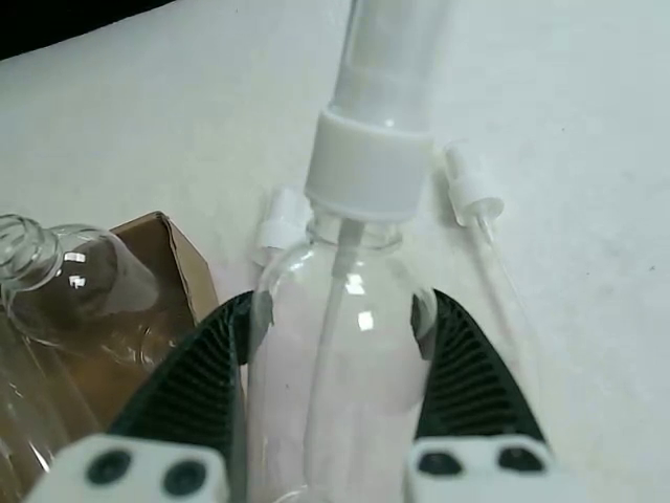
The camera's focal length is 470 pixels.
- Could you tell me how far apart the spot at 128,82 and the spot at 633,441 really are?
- About 37.5 centimetres.
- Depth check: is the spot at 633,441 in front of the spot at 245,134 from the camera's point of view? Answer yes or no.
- Yes.
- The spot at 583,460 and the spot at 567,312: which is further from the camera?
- The spot at 567,312.
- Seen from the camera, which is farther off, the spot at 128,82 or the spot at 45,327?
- The spot at 128,82.
